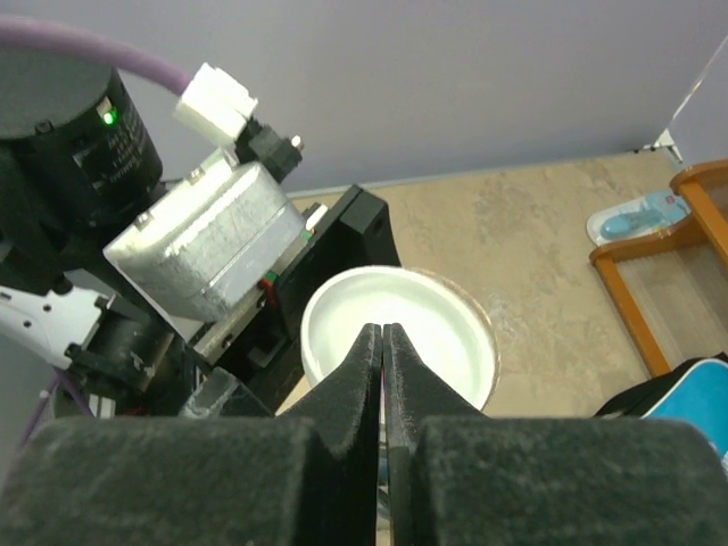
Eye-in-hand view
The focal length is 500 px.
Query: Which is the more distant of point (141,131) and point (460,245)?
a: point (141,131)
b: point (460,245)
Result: b
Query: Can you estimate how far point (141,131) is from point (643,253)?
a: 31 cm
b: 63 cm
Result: b
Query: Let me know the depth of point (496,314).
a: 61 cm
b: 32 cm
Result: a
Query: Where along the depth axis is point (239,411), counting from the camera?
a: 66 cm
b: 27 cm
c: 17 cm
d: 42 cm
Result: c
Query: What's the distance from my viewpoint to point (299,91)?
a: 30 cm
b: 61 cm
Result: b
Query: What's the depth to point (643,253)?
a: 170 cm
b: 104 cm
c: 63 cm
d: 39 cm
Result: c
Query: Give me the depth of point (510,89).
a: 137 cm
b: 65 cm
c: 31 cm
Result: b
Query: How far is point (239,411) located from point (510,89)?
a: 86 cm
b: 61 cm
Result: b
